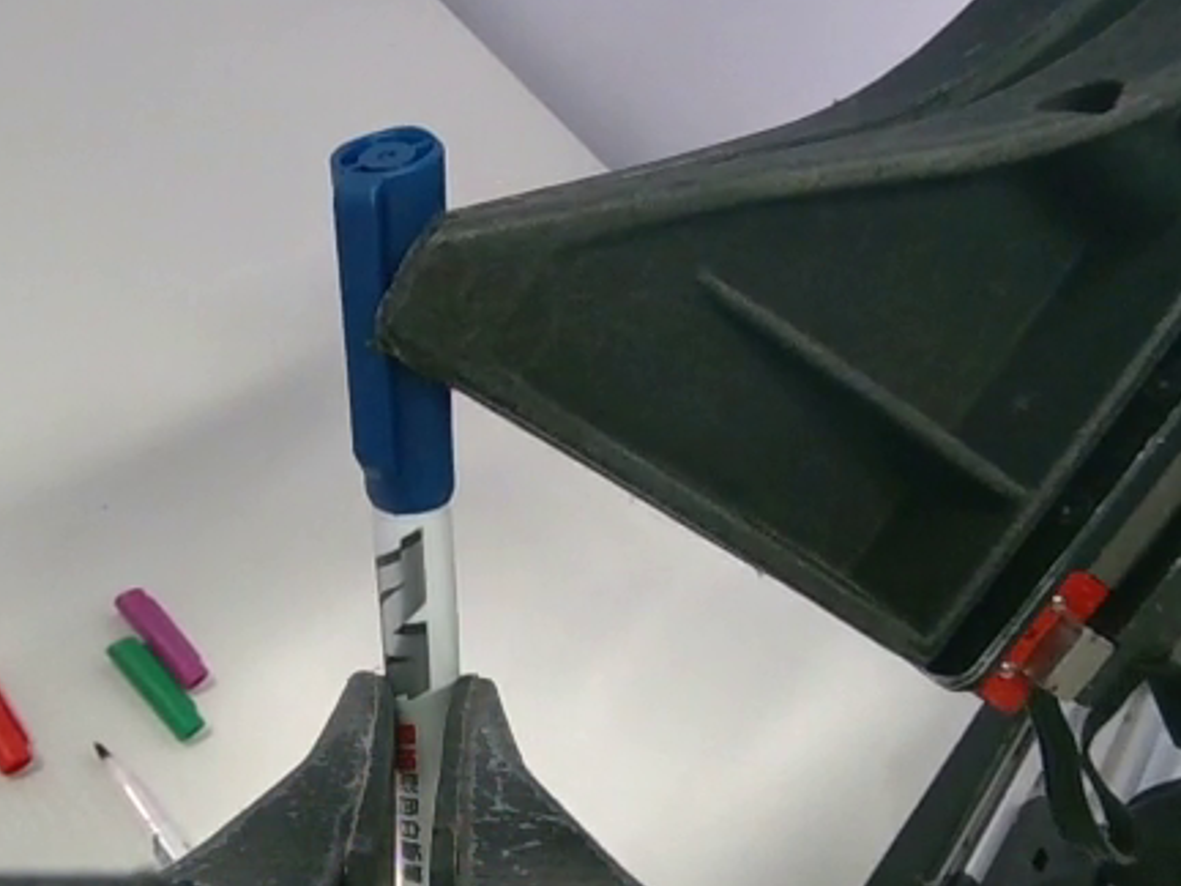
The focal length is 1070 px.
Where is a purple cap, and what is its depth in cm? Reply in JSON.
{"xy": [138, 608], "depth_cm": 38.6}
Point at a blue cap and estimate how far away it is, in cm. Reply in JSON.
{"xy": [386, 173], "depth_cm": 11.0}
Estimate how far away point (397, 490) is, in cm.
12.6
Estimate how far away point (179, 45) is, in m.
0.592
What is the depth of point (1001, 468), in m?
0.131
